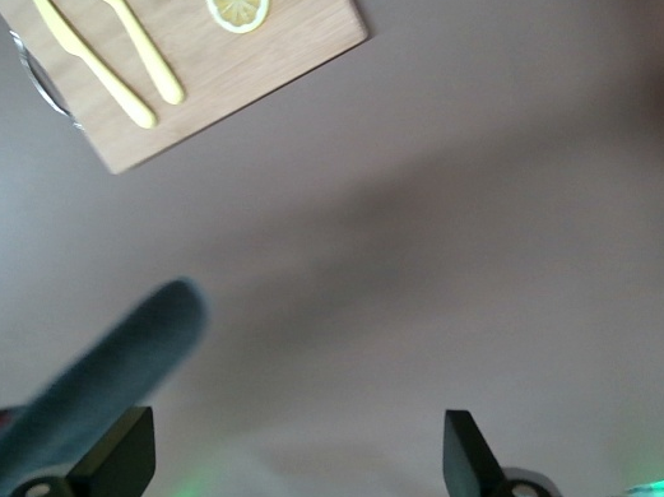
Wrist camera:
gripper lateral delta to the blurred cloth @ (93, 391) - 14 cm to the left
wrist-cam fingertip alignment to the board @ (180, 49) - 14 cm to the left and 21 cm up
the board @ (180, 49) distance from viewpoint - 47 cm
forward reach from the jaw tips to the blurred cloth @ (93, 391) - 13 cm
